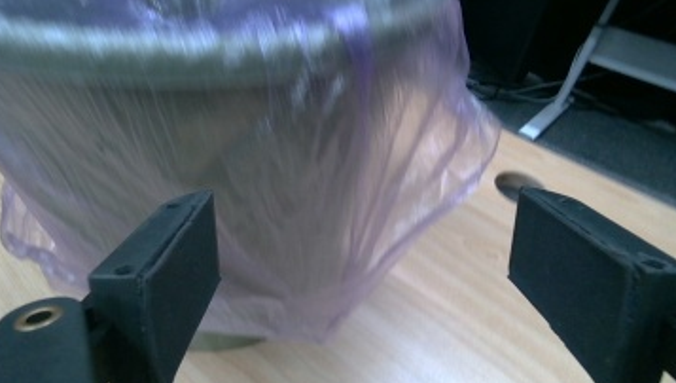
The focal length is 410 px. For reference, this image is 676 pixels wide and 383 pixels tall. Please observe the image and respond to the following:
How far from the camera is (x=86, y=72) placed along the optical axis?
0.336 ft

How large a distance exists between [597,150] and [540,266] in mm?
1820

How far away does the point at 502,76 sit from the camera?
68.04 inches

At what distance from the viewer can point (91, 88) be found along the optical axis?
110 millimetres

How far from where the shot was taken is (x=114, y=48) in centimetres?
10.0

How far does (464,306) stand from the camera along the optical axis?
28.9 centimetres

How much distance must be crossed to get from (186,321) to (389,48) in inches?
3.66

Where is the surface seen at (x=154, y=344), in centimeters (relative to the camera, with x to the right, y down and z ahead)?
(-2.9, 2.4, 6.5)

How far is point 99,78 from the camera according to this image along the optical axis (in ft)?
0.340

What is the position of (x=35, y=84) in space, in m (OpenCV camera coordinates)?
(-0.084, -0.030, 0.111)

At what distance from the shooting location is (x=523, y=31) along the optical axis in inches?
61.75

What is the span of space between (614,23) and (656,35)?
0.493 feet

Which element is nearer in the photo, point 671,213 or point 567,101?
point 671,213

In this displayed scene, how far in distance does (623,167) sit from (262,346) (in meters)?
1.725

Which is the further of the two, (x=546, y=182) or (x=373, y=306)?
(x=546, y=182)

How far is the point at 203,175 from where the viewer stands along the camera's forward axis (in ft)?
0.439

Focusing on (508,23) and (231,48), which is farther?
(508,23)

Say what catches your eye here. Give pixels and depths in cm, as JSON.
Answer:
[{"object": "bag", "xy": [214, 143], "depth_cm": 12.4}]
